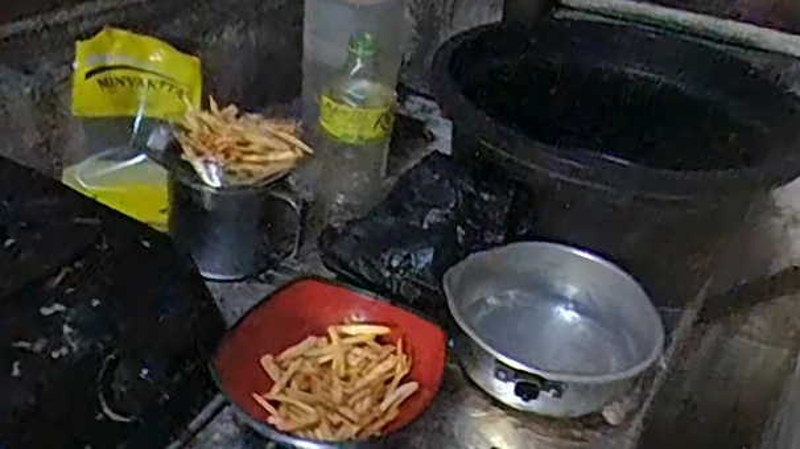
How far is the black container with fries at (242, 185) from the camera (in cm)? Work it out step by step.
Endpoints: (210, 96), (210, 279)
Physical size: about 19.6 cm
Size in pixels = 279 - 96 = 183 px
Focal length: about 750 px
Depth = focal length * physical size / size in pixels = 750 * 19.6 / 183 = 80.3 cm
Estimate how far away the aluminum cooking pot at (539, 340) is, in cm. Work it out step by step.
Endpoints: (454, 329), (665, 329)
Physical size: about 20.1 cm
Size in pixels = 665 - 454 = 211 px
Depth = focal length * physical size / size in pixels = 750 * 20.1 / 211 = 71.4 cm
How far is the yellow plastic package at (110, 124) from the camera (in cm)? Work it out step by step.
Endpoints: (148, 35), (105, 204)
Physical size: about 21.5 cm
Size in pixels = sqrt((148 - 105)^2 + (204 - 35)^2) = 174 px
Depth = focal length * physical size / size in pixels = 750 * 21.5 / 174 = 92.7 cm
